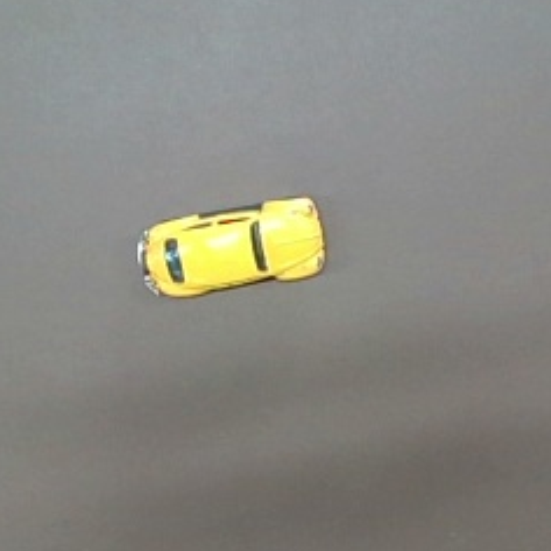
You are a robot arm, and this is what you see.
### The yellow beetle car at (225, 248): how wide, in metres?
0.04 m

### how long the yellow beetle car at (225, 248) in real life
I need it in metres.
0.11 m

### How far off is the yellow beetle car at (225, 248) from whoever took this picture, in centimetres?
52 cm

